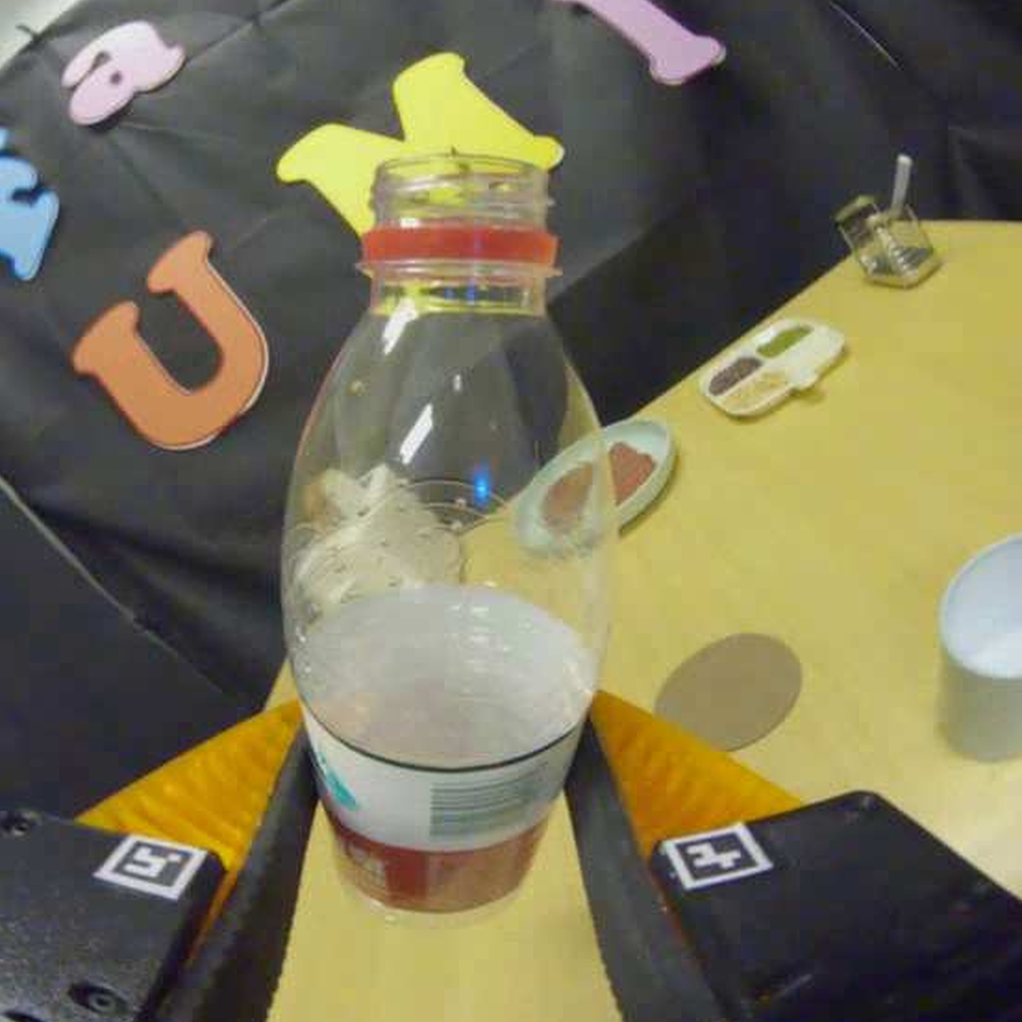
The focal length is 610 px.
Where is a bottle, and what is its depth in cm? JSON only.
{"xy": [452, 526], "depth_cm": 8.7}
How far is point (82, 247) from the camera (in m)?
0.77
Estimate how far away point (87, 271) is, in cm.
78.5
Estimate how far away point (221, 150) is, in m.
0.72
